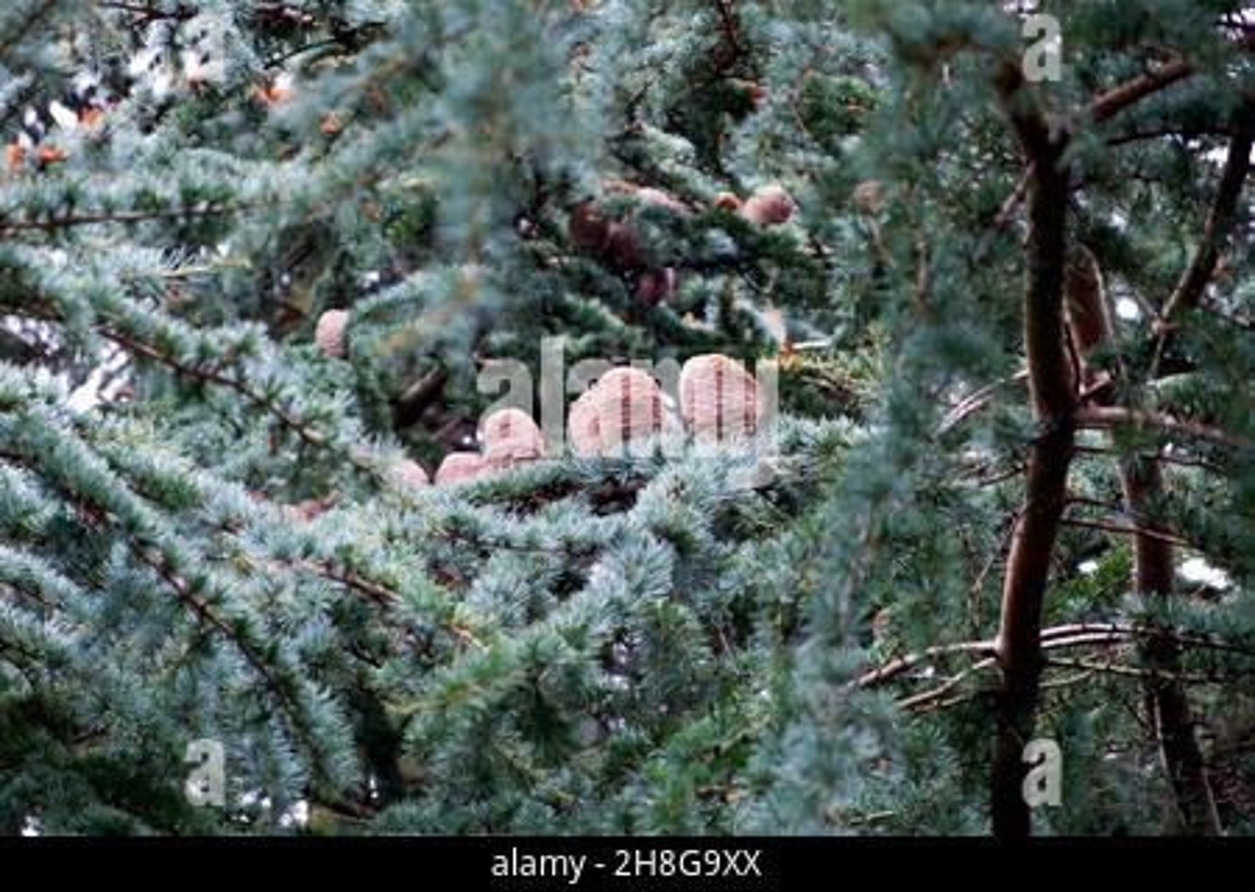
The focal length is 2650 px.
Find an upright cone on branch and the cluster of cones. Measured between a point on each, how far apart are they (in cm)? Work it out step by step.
Upright cone on branch: pixel (718, 400), depth ≈ 220.1 cm
Cluster of cones: pixel (612, 419), depth ≈ 219.8 cm
Gap across the image ≈ 8.9 cm
Depth gap = 220.1 - 219.8 = 0.3 cm
Distance = √(gap across the image² + depth gap²) = √(8.9² + 0.3²) = 8.9 cm
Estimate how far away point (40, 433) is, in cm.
178.6
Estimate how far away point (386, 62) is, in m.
1.47
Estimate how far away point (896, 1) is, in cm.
142.9
